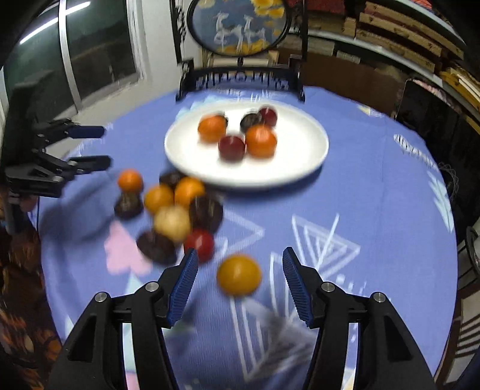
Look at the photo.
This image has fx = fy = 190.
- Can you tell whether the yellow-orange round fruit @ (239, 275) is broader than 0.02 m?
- Yes
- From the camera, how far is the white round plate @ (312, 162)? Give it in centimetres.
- About 22.9 cm
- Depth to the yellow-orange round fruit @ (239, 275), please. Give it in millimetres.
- About 133 mm
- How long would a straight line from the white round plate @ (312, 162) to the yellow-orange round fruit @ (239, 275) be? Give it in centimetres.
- About 17.4 cm
